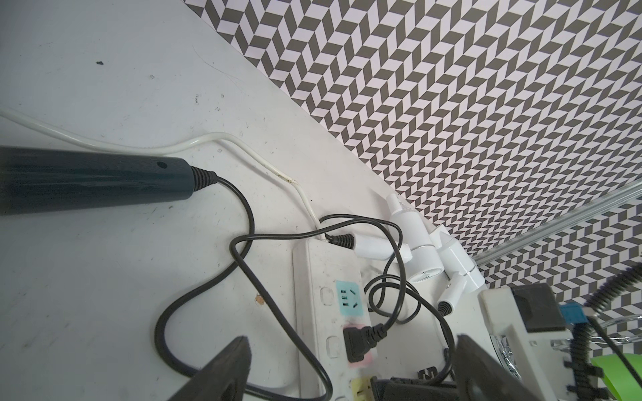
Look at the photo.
Please report the distance between the lens and point (175, 341). Use centimeters. Format: JSON -> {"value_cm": 15.3}
Depth to point (290, 82), please. Use centimeters. Format: JSON -> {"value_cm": 43.9}
Point (308, 219) to point (290, 82), how far, in centimeters? Format: JSON -> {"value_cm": 28.4}
